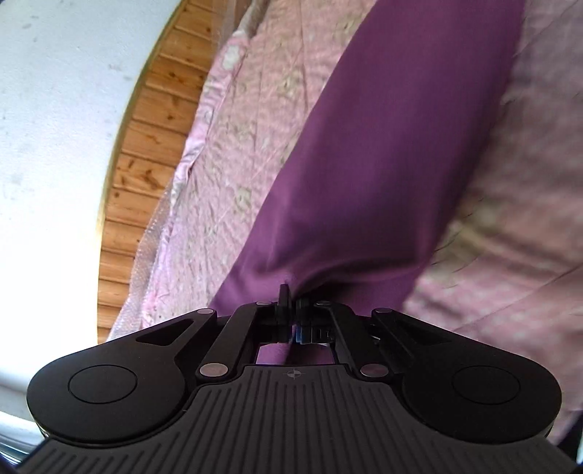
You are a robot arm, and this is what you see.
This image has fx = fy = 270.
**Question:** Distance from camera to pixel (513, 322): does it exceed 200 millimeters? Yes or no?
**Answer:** No.

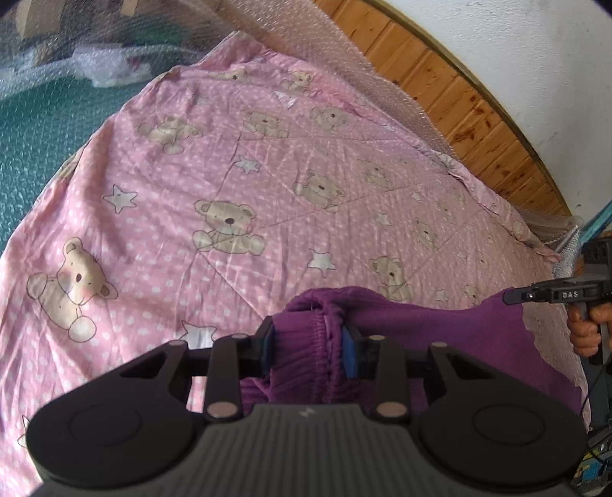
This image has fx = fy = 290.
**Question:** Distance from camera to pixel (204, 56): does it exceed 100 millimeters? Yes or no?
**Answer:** Yes.

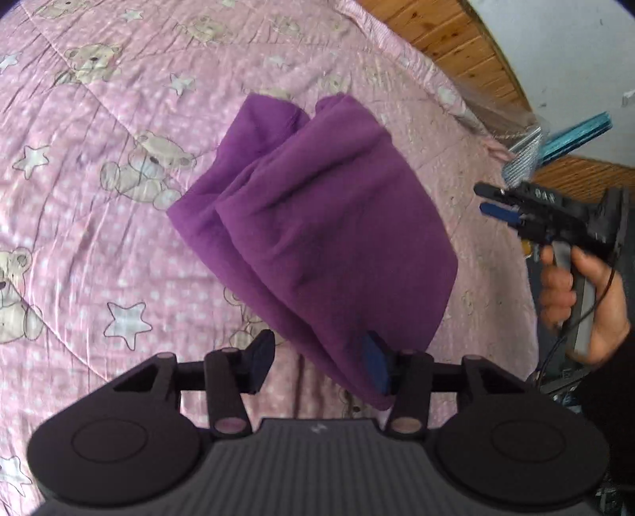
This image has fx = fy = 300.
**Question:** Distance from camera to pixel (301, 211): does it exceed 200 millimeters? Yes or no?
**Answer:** No.

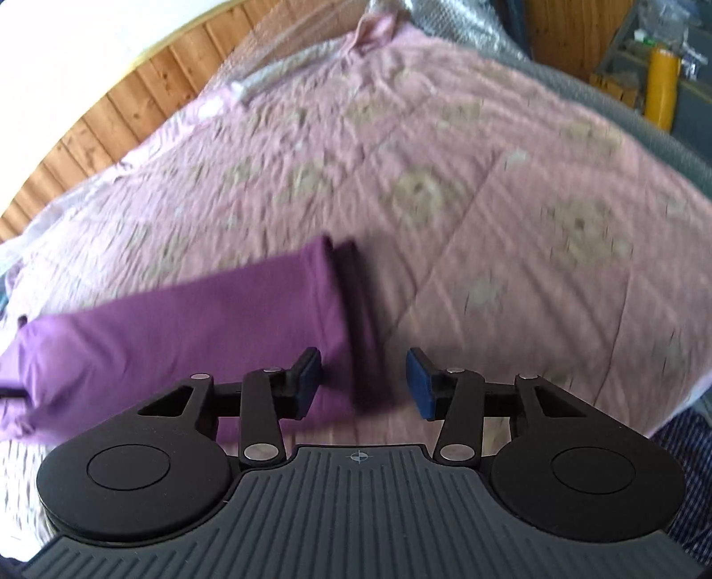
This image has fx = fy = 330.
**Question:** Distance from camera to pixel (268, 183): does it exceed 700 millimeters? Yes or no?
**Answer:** No.

